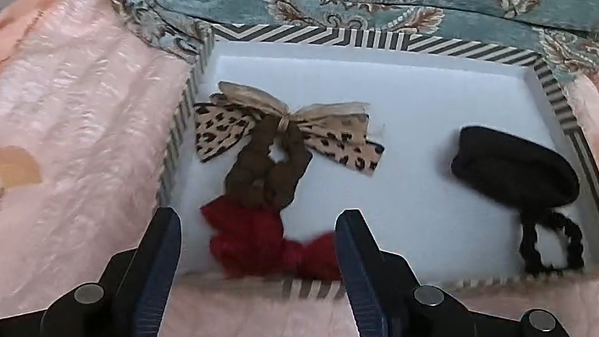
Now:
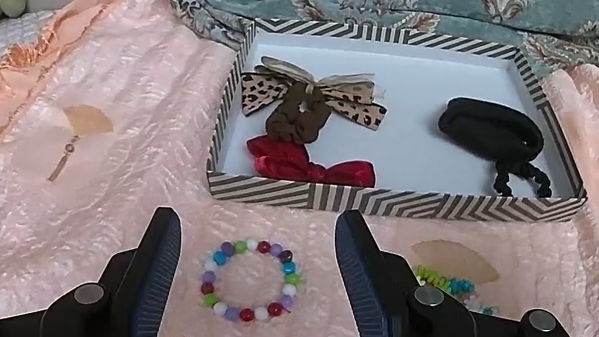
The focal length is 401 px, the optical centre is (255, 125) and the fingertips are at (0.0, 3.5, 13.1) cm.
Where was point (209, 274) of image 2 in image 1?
out of view
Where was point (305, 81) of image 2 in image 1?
[278, 114]
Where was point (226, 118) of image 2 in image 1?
[174, 172]
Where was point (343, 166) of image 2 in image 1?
[328, 238]
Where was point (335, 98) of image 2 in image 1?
[317, 135]
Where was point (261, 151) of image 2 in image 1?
[220, 224]
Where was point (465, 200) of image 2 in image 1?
[487, 284]
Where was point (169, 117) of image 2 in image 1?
[104, 170]
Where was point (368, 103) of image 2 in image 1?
[360, 142]
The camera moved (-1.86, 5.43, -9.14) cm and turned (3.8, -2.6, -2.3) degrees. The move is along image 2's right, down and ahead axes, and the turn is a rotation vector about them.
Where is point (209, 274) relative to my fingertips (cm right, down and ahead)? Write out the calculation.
Match in image 1: out of view, so can't triangulate
Depth ≈ 26.8 cm
Right of the camera ≈ -3.3 cm
Down from the camera ≈ 10.5 cm
Offset = (right, down, depth) - fingertips = (-3.3, 10.5, 26.8) - (0.0, 3.5, 13.1) = (-3.3, 7.0, 13.7) cm
Between the fingers? no
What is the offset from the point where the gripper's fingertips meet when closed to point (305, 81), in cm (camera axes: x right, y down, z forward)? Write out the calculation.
Match in image 1: (278, 114)
Lens distortion: small
With the camera's turn undone = (278, 114) rotated by (-3.8, 2.6, 2.3) degrees = (296, 142)
Disparity in y = 142 - 81 = 61 px
Pixels from centre = 142 - 125 = 17 px
Depth = (focal length · move down - pixels from centre · move ahead) / disparity = (401 · 5.43 - 17 · (-9.14)) / 61 = (2177.43 - (-155.38)) / 61 = 2332.81 / 61 = 38.2 cm
Right of the camera = (x - centre x) · depth / focal length = (305 - 255) · 38.2 / 401 = 4.8 cm
Down from the camera = (y - centre y) · depth / focal length = (81 - 125) · 38.2 / 401 = -4.2 cm
Offset = (right, down, depth) - fingertips = (4.8, -4.2, 38.2) - (0.0, 3.5, 13.1) = (4.8, -7.7, 25.1) cm
Between the fingers? no
